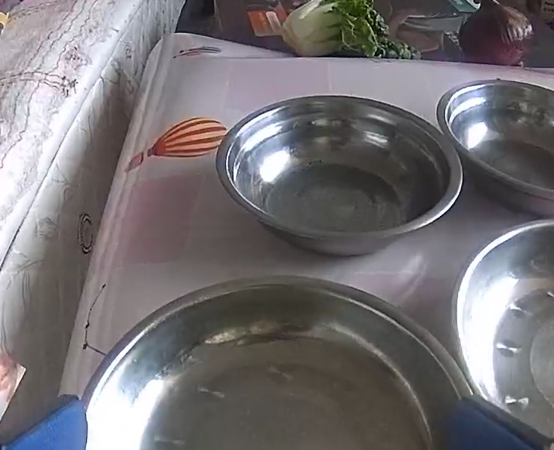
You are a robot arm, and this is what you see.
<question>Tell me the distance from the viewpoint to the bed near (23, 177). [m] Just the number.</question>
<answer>0.409</answer>
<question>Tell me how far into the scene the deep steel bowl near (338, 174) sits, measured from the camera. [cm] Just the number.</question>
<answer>44.2</answer>
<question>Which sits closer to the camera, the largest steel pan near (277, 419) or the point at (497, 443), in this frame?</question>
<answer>point at (497, 443)</answer>
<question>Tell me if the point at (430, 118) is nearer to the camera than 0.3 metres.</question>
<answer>no</answer>
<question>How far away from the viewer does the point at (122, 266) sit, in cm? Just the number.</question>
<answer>38.9</answer>
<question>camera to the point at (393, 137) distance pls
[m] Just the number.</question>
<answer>0.435</answer>
